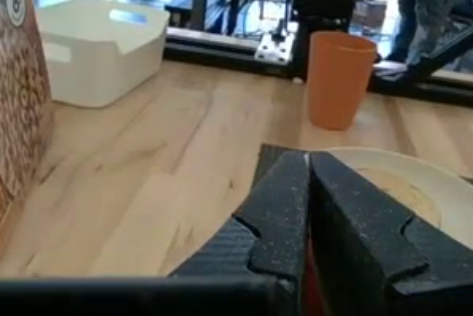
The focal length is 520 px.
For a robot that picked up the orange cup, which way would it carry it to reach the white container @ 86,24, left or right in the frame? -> left
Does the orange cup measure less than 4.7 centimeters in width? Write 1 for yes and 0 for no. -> 0
